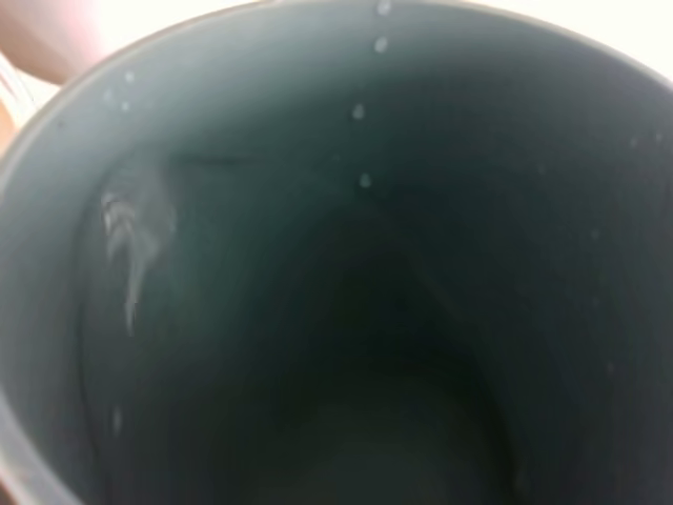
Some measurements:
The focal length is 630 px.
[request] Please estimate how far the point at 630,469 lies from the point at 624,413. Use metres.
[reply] 0.009
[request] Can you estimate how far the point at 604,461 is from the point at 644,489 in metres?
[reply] 0.014
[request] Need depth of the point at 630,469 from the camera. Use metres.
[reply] 0.105
